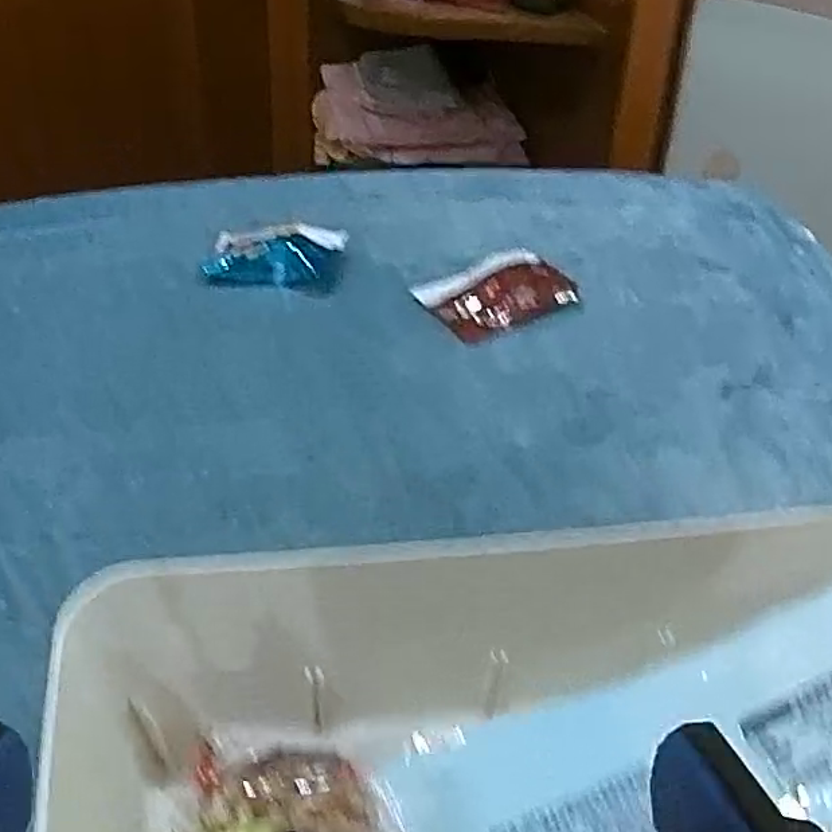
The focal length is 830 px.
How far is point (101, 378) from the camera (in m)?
0.40
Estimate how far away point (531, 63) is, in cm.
99.9
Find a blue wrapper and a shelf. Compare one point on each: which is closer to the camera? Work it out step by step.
Blue wrapper: at (274, 258), depth ≈ 45.1 cm
Shelf: at (460, 14), depth ≈ 79.1 cm
Depths: 45.1 < 79.1
Answer: blue wrapper
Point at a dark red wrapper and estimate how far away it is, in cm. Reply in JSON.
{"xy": [503, 296], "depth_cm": 43.2}
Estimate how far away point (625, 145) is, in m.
0.81
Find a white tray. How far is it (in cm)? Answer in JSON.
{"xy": [70, 645], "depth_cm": 20.2}
